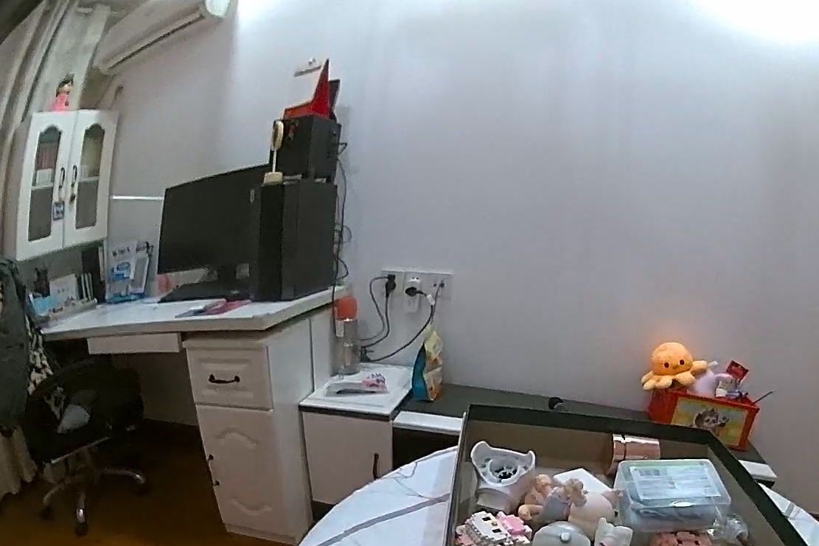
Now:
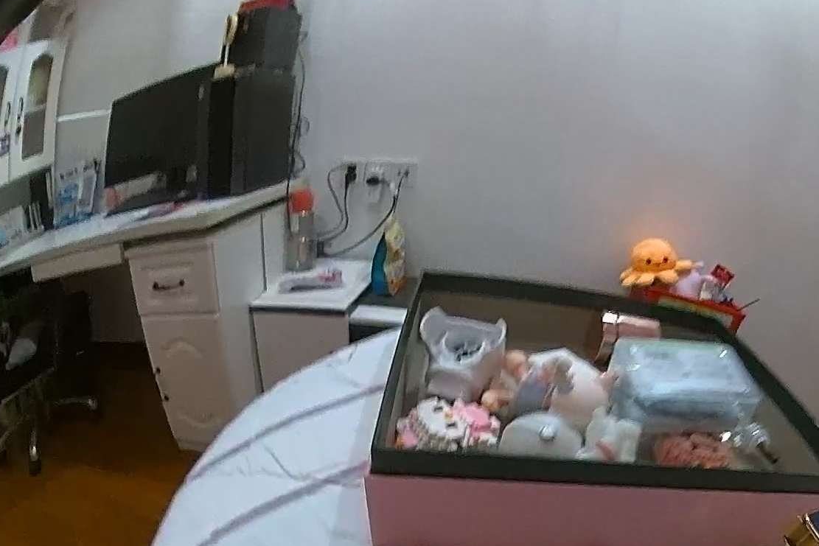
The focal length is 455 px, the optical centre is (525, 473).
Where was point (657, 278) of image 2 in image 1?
[675, 380]
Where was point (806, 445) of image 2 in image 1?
[775, 533]
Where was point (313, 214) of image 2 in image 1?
[357, 321]
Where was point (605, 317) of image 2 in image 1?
[615, 438]
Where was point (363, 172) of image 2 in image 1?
[402, 282]
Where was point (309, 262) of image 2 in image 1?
[353, 366]
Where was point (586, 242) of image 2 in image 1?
[609, 349]
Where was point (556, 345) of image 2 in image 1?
[575, 463]
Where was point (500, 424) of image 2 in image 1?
[532, 530]
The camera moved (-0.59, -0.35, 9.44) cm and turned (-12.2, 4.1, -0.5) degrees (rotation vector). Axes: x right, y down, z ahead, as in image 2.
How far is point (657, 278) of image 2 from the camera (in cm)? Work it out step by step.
Same point in image 1: (675, 380)
Lens distortion: too large to triangulate
Estimated depth ≈ 118.0 cm
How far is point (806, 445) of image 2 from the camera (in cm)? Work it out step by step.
Same point in image 1: (775, 533)
Lens distortion: too large to triangulate
Estimated depth ≈ 27.8 cm
